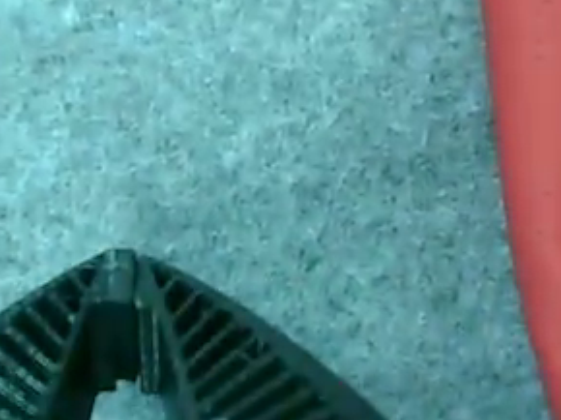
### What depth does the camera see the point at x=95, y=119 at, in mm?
138

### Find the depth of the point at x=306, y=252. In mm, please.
144

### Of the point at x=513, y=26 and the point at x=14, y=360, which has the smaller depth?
point at x=14, y=360

